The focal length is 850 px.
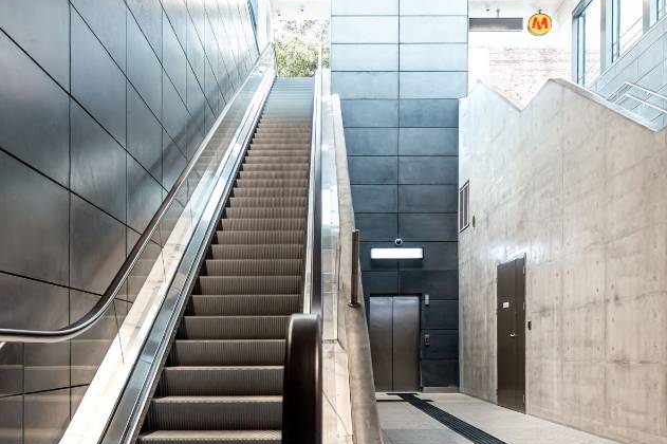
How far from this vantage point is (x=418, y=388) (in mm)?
17745

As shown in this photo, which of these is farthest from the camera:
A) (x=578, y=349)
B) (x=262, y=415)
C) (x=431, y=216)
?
(x=431, y=216)

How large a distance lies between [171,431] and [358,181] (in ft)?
43.2

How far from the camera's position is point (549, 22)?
2099 centimetres

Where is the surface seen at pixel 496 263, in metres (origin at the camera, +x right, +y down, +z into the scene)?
(2.62, 0.67, 13.64)

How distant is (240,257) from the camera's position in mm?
8262

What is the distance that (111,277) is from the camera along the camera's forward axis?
254 inches

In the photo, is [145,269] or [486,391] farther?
[486,391]

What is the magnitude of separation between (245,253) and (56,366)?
4279 mm

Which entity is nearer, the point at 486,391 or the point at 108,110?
the point at 108,110

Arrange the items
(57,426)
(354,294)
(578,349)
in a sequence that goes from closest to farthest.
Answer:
(57,426) → (354,294) → (578,349)

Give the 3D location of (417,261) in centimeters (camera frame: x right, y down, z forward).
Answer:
(177, 84, 1795)

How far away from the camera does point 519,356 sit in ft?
38.5

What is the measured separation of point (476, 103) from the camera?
16003 mm

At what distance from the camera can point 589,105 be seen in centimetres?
882

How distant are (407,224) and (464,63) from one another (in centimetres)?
374

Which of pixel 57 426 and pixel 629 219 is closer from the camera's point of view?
pixel 57 426

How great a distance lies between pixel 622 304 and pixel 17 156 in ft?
18.2

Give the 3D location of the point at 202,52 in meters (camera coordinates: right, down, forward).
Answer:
(-1.68, -2.17, 10.84)

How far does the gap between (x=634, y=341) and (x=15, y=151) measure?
17.9ft

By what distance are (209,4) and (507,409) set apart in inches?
278

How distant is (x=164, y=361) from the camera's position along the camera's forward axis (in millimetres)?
5998

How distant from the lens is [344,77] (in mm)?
18591
